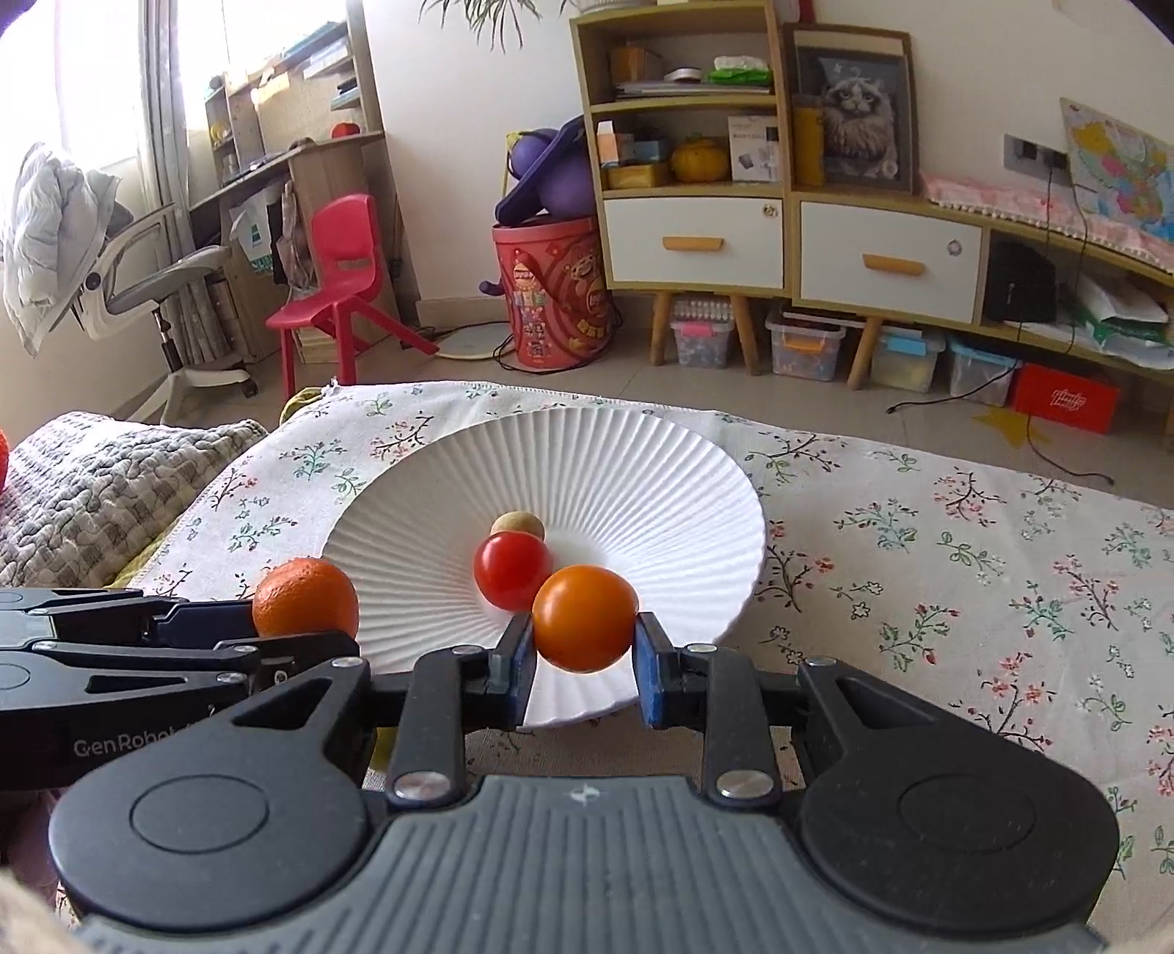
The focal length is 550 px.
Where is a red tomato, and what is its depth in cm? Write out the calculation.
Location: (511, 561)
Edge pixels: (489, 601), (529, 534)
Size in pixels = sqrt((529 - 489)^2 + (601 - 534)^2) = 78 px
Physical size ≈ 3.6 cm
Distance = focal length * physical size / size in pixels = 550 * 3.6 / 78 = 25.4 cm
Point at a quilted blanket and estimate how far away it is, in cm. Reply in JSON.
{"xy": [1009, 597], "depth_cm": 21.9}
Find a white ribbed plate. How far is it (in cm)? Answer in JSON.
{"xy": [629, 492], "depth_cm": 28.9}
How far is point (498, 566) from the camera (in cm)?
24.1
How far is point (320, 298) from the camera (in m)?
1.244
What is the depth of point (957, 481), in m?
0.298
